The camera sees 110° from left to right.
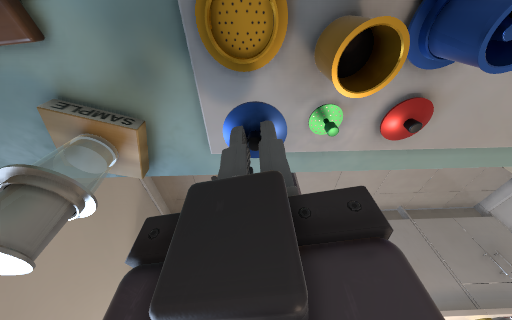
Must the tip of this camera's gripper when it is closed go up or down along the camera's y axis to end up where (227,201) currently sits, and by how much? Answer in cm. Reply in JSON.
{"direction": "down", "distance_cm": 3.1}

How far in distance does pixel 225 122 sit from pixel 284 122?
5.1cm

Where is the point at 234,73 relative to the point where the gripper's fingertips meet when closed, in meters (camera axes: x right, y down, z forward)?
(-0.021, -0.071, 0.032)

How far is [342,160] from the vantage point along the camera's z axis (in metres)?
0.289

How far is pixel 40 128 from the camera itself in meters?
0.237

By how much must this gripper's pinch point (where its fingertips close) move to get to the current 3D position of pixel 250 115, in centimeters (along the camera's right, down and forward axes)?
(-0.3, -1.7, -0.9)

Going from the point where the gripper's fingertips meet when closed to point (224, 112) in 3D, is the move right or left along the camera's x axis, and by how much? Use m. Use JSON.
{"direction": "left", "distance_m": 0.037}

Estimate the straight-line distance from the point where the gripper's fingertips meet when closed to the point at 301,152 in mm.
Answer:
138

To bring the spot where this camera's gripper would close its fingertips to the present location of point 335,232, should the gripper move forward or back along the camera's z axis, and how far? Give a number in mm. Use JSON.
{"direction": "back", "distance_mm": 97}

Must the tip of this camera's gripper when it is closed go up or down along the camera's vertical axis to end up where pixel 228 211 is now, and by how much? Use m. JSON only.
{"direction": "down", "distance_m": 0.033}

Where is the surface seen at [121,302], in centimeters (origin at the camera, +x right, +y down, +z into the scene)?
(-4.2, 4.4, 5.6)

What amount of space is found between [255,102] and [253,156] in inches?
2.16

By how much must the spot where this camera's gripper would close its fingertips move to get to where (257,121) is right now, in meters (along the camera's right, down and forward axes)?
(0.002, -0.012, -0.006)

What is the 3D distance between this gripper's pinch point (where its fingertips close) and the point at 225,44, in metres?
0.090

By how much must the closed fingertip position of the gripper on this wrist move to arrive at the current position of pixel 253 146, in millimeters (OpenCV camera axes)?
(-1, 8, -7)

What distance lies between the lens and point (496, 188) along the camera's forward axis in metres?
1.680

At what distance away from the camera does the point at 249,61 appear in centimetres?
16.6

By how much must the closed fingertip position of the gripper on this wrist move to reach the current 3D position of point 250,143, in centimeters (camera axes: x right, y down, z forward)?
(-0.3, 0.6, -0.9)

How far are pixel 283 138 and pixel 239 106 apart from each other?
0.162 feet

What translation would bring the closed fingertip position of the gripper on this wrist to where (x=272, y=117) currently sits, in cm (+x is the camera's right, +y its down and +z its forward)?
(1.5, -1.6, -0.7)
